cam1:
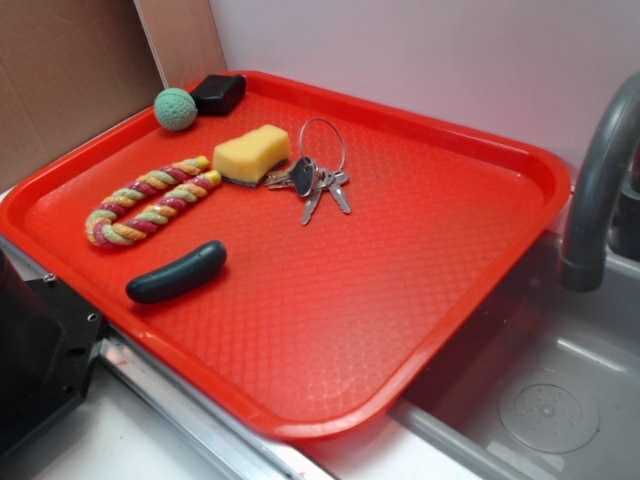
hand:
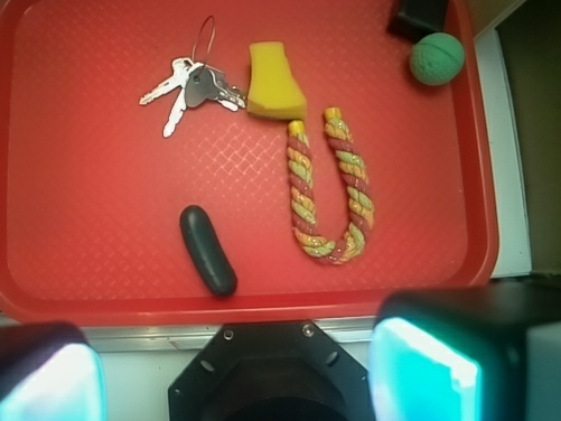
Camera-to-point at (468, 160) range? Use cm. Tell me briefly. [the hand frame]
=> 32.7 cm.
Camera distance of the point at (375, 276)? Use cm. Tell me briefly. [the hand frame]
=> Depth: 31.3 cm.
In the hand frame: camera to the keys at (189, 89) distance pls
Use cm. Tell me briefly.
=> Roughly 30.5 cm from the viewpoint.
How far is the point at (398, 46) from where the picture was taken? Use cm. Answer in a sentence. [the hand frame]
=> It's roughly 33.6 cm from the lens.
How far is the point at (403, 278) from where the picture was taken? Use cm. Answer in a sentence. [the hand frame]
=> It's 31.6 cm away.
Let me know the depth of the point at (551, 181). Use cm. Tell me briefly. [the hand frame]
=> Around 31.9 cm.
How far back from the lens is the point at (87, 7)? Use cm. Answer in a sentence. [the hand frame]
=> It's about 30.4 cm away.
